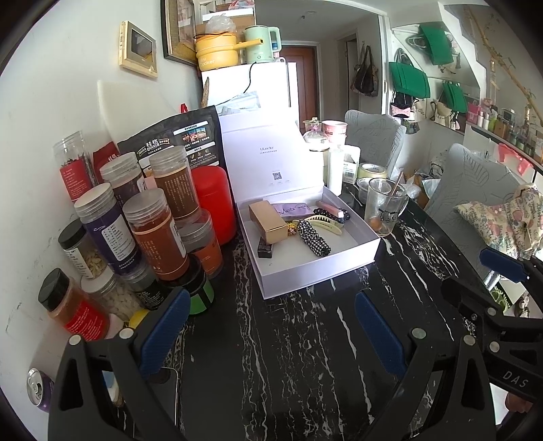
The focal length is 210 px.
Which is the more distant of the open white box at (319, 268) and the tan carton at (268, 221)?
tan carton
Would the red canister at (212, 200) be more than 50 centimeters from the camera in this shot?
no
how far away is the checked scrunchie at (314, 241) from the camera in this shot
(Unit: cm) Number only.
39.4
